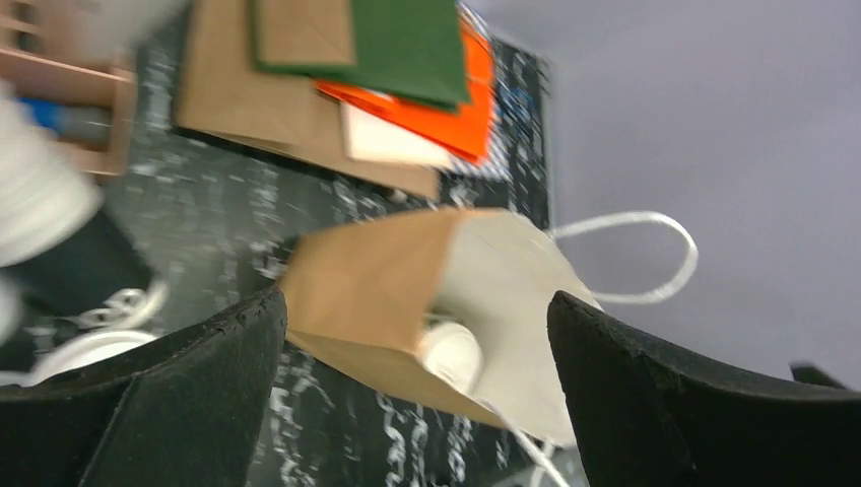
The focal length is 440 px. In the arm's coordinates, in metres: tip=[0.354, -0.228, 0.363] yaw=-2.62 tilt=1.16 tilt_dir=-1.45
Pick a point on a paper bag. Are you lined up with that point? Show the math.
Paper bag: pixel (461, 263)
Going straight down, the gripper lands at: (173, 302)
Gap right in the image ≈ 0.199 m
Gap up in the image ≈ 0.038 m
Image right, in the arm's axes = (cos(yaw), sin(yaw)) = (cos(-2.62), sin(-2.62)) = (-0.867, -0.498)
Image up, in the arm's axes = (-sin(yaw), cos(yaw)) = (0.498, -0.867)
Move = gap right · image right + gap up · image up = 0.199 · (-0.867, -0.498) + 0.038 · (0.498, -0.867) = (-0.154, -0.132) m
Target = tip + move = (0.354, -0.228) + (-0.154, -0.132) = (0.200, -0.360) m
Distance to move = √((-0.154)² + (-0.132)²) = 0.203 m
Lined up (within 0.02 m)? 0.203 ≥ 0.02, so no
